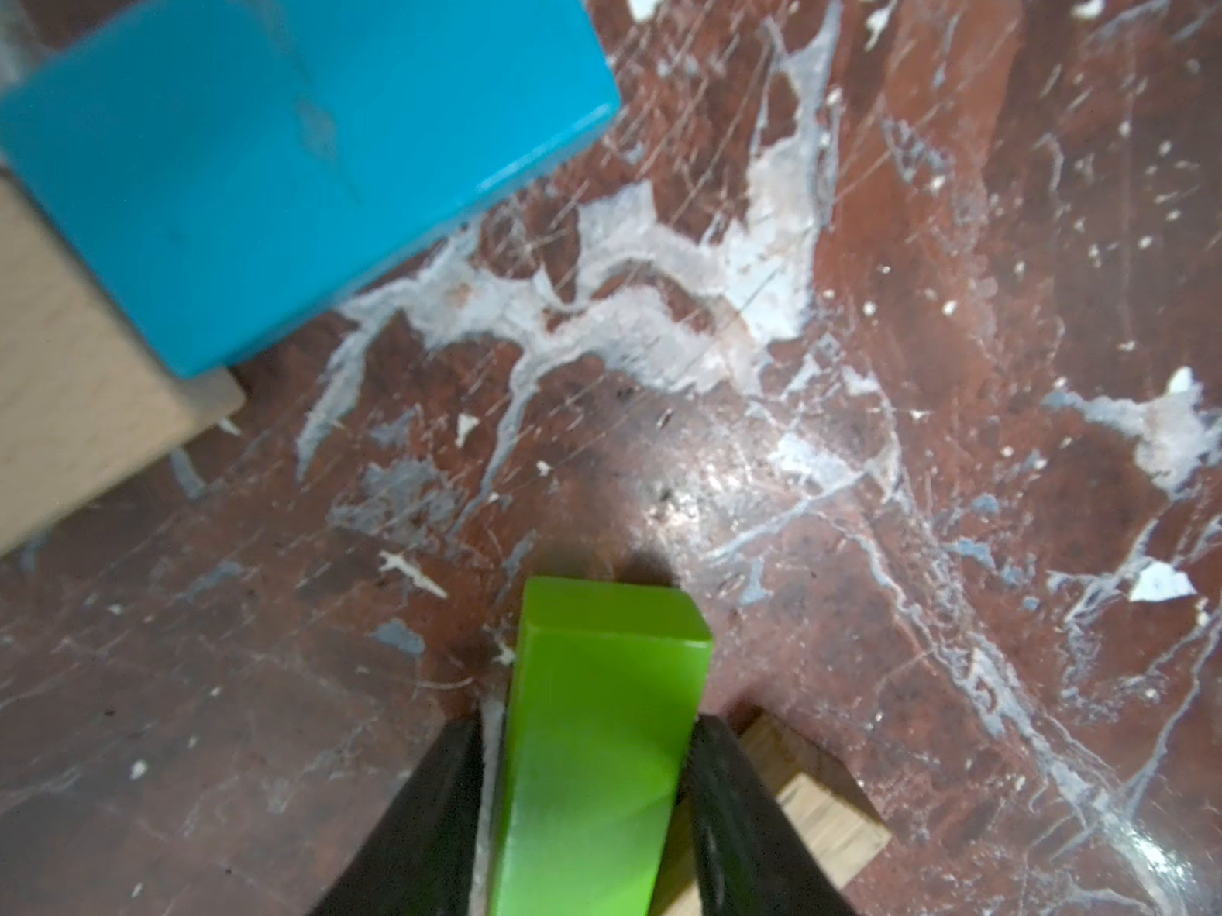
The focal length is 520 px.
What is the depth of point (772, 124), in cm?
7.6
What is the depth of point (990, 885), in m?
0.133
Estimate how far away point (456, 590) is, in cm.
8.9
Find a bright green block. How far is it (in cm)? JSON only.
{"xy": [612, 642], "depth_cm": 7.8}
